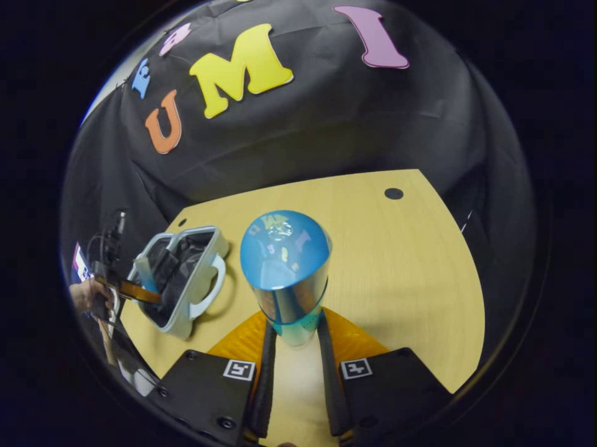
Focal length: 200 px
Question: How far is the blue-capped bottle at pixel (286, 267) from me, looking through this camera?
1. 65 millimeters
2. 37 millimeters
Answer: 1

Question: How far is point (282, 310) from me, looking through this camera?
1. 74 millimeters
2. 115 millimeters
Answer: 1

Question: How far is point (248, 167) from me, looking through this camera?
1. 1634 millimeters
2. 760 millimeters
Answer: 2

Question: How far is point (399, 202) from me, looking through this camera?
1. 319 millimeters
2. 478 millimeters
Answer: 2

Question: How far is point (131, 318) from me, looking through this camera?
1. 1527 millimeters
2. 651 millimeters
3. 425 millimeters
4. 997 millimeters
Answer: 3

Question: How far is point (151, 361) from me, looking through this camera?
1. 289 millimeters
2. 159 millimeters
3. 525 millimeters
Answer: 1

